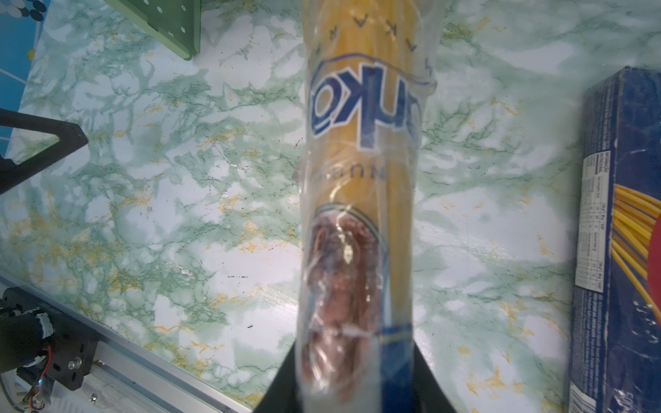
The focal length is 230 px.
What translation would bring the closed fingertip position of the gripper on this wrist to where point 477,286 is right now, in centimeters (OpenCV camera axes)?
(12.0, 2.0, 11.2)

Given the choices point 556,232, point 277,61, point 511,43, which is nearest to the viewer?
point 556,232

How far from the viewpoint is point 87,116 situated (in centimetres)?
34.5

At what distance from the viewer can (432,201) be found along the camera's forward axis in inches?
8.81

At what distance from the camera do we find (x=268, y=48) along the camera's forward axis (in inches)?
11.24

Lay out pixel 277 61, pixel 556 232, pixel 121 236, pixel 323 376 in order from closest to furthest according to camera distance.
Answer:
pixel 323 376, pixel 556 232, pixel 277 61, pixel 121 236

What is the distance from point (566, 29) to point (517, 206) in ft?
0.54

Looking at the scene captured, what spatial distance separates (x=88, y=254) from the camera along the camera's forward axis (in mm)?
316

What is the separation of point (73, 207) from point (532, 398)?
0.58 m

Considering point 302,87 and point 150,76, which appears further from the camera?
point 150,76

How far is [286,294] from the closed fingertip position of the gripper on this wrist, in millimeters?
167

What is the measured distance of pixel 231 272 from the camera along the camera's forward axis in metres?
0.26

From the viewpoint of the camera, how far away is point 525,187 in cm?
20.8

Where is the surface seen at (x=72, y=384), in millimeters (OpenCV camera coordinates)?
(-340, 214, 292)

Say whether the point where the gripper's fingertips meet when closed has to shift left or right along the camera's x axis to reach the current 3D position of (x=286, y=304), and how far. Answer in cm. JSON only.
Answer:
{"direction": "left", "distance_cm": 6.0}

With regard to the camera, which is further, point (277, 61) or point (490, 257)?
point (277, 61)

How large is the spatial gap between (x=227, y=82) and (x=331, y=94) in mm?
292

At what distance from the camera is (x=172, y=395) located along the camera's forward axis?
26.4cm

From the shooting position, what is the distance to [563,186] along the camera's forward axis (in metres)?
0.20

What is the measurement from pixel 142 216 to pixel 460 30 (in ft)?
1.41

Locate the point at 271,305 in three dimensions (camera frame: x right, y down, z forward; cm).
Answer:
(-7.6, 10.3, 24.8)

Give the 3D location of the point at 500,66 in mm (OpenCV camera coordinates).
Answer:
(153, -123, 224)

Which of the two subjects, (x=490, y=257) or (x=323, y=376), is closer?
(x=323, y=376)

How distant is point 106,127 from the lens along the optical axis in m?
0.33

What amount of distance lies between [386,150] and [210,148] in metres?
0.29

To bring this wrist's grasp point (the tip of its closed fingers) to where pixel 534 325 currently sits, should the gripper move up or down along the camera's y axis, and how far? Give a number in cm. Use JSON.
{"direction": "down", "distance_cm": 4.6}

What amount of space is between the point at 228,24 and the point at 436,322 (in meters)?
0.41
